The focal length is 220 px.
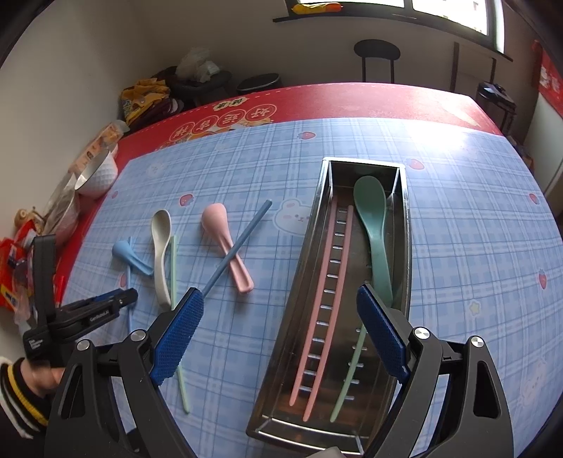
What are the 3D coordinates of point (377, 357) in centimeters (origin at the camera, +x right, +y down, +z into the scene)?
(8.7, 10.8, 15.4)

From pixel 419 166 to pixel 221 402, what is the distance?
14.85 inches

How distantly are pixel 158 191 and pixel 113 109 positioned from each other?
0.88 m

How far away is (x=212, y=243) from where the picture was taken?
0.861 feet

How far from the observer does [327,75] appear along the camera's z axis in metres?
0.96

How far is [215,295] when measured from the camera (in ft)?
0.73

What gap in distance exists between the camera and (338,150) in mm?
301

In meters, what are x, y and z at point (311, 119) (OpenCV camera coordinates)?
(0.064, -0.216, 0.367)

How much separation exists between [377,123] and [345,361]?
14.42 inches

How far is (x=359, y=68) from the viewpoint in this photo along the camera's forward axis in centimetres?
87.9

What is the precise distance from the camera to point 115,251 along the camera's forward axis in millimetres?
280

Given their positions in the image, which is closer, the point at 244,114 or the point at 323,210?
the point at 323,210

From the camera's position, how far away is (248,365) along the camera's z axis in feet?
0.58

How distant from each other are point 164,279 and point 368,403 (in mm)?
252

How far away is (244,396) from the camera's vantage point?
0.16 m

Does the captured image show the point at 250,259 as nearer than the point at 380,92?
Yes

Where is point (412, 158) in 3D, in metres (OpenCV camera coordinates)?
(0.200, -0.113, 0.264)

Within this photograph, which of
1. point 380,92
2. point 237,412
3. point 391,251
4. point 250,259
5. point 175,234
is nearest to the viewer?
point 237,412

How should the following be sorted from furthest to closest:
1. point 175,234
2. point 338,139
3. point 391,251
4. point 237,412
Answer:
point 338,139 > point 175,234 > point 391,251 > point 237,412

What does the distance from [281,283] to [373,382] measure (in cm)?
13.3

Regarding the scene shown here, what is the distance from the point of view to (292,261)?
22.5cm

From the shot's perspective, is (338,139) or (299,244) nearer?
(299,244)

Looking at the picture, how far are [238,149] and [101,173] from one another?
1.227 ft
